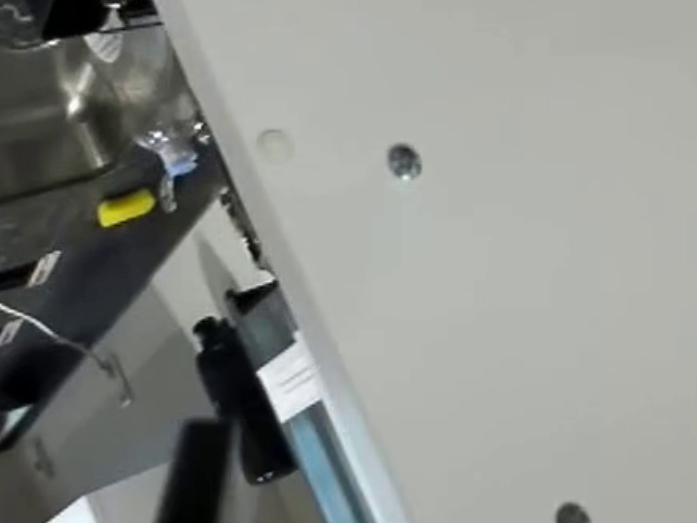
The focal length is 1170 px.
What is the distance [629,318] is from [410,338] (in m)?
0.062

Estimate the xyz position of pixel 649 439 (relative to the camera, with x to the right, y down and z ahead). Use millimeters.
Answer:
(78, 46, 300)

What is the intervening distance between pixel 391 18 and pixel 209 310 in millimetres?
1994

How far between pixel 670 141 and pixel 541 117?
0.130 ft

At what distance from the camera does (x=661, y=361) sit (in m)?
0.308

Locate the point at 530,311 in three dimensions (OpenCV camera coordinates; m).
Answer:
(0.046, 0.013, 0.300)

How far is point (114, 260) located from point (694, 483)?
2329mm

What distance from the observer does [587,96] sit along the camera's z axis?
1.063 ft

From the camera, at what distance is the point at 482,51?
317 mm

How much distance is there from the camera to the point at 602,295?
30.8 centimetres

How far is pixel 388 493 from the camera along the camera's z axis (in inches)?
10.94

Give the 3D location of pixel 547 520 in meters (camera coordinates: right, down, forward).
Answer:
(0.049, 0.064, 0.287)

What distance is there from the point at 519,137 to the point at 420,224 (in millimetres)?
39

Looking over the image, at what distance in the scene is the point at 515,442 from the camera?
11.39 inches

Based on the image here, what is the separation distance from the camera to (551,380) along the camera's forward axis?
29.7 centimetres

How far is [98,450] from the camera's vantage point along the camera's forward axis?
330.9 cm

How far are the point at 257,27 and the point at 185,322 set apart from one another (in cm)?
218.7

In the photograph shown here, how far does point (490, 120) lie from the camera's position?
0.312m
